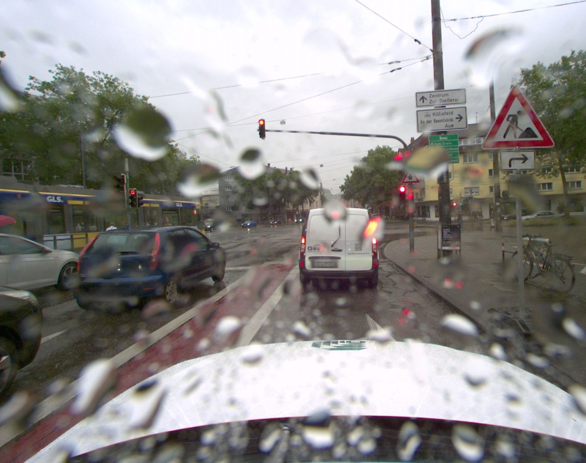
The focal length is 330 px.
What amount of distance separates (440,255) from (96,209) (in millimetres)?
15715

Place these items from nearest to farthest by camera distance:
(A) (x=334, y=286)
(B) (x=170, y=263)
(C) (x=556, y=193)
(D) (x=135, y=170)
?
(B) (x=170, y=263), (A) (x=334, y=286), (D) (x=135, y=170), (C) (x=556, y=193)

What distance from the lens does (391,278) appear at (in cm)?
800

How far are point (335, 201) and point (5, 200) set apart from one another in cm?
1302

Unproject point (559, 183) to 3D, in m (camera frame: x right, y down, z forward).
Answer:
(41.70, -7.36, 46.27)

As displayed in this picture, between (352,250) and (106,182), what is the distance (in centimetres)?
4457

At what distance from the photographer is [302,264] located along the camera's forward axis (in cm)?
708

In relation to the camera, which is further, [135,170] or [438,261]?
[135,170]

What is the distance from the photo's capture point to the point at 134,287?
5874 millimetres

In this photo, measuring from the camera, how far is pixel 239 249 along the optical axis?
57.6ft

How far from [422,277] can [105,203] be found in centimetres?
1602

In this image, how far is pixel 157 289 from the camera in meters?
5.97

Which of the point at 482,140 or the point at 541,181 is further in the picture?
the point at 541,181

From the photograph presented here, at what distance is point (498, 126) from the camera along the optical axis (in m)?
3.49

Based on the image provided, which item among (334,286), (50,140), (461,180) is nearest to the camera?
(334,286)

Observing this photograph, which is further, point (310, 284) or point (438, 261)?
point (438, 261)

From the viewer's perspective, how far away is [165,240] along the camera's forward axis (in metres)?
6.34

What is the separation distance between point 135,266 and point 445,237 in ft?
30.9

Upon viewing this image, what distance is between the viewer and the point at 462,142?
10.5 metres

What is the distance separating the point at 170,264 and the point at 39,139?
4097cm

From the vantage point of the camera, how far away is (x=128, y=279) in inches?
236

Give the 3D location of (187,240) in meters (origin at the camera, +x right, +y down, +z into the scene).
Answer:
(-1.81, 0.15, 6.13)

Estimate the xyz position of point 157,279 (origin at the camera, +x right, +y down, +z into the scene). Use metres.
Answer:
(-2.24, 0.79, 5.96)
